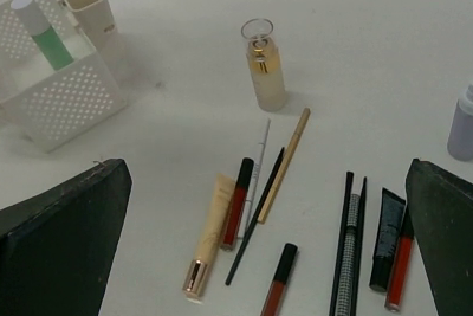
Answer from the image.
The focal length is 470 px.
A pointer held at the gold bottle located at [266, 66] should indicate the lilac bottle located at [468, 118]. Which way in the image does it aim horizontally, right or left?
right
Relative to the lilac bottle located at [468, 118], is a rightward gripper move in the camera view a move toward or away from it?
toward
